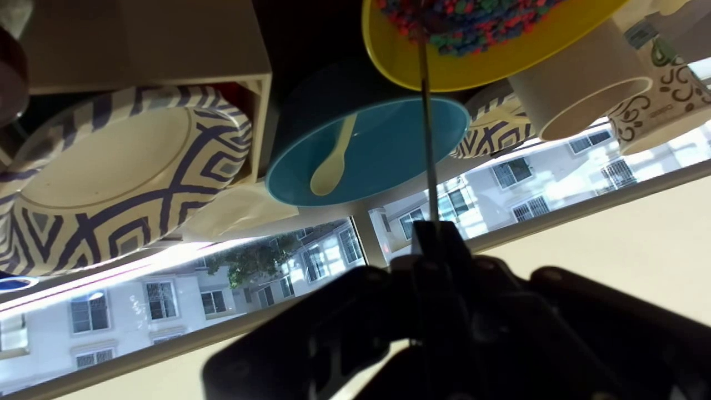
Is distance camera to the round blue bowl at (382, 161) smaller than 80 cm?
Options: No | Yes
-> Yes
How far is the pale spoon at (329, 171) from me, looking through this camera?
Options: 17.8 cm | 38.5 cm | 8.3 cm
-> 38.5 cm
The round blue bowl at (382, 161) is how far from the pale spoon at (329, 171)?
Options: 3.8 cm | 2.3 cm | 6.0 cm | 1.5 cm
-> 6.0 cm
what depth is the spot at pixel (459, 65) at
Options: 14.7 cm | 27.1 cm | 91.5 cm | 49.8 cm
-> 27.1 cm
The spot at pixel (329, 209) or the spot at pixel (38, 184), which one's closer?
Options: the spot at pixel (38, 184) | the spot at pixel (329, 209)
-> the spot at pixel (38, 184)
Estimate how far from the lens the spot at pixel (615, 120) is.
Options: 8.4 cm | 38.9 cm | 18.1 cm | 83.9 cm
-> 38.9 cm
